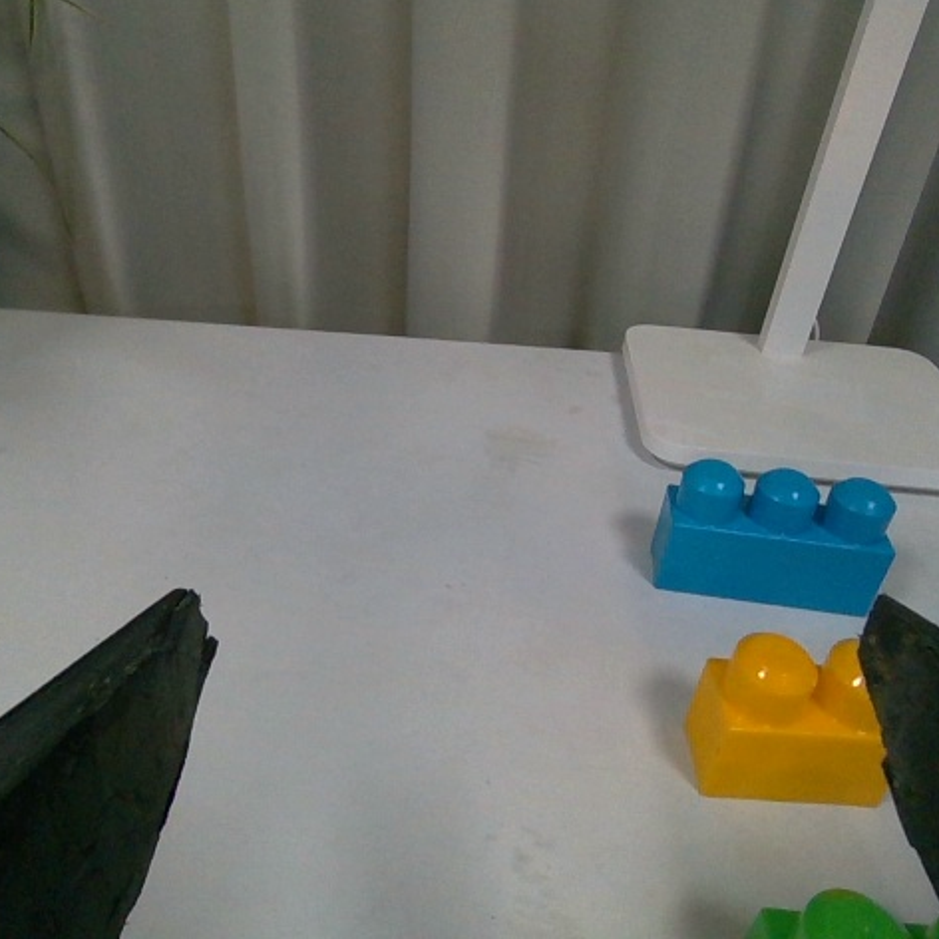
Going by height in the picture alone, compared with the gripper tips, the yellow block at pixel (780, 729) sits lower.
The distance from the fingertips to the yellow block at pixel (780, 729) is 19.0 centimetres.
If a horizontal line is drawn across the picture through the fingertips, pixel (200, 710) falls below it.
